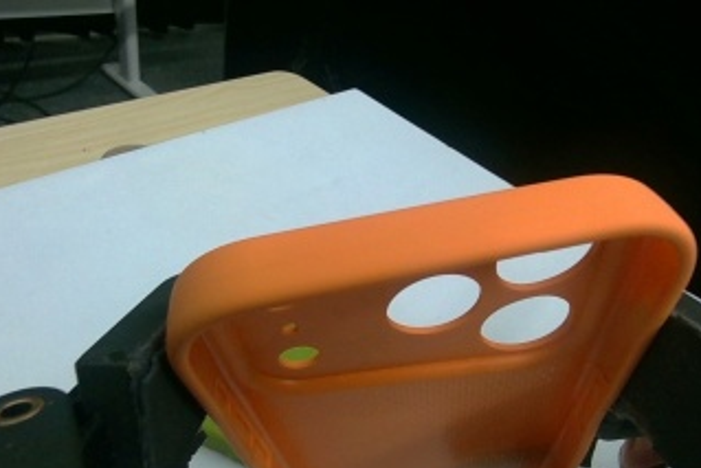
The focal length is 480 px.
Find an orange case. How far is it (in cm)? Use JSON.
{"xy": [374, 409], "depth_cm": 9.2}
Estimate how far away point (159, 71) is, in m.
1.797
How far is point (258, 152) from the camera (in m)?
0.383
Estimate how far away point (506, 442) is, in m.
0.107
